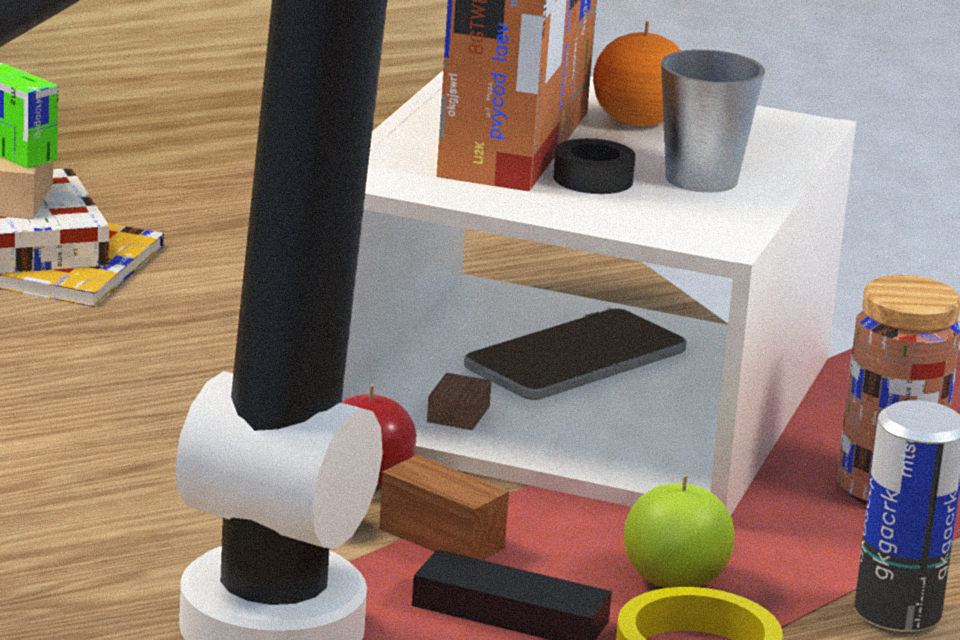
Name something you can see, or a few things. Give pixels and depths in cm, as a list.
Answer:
- block (459,401): 209.7 cm
- can (909,517): 187.4 cm

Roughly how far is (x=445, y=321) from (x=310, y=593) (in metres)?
0.475

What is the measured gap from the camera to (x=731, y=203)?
204.7 cm

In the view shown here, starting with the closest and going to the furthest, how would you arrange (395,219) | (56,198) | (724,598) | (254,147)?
(724,598) < (395,219) < (56,198) < (254,147)

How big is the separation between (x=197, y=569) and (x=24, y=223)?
0.525m

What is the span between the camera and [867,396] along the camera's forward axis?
6.674 feet

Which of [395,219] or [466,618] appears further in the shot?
[395,219]

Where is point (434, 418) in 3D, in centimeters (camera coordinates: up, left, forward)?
(-6.5, 3.0, 210.7)

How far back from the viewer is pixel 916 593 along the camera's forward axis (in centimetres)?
189.4

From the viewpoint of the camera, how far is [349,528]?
1.814 meters

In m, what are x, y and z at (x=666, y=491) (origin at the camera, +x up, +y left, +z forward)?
(-0.104, -0.113, 1.925)

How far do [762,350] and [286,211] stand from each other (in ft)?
1.374

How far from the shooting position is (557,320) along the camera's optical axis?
228.2cm

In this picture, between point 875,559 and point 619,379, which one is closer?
point 875,559

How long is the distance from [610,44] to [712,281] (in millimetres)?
1950

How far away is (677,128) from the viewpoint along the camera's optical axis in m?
2.049

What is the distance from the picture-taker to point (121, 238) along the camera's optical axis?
2371 mm

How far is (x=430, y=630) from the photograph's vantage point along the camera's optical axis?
1.873 metres
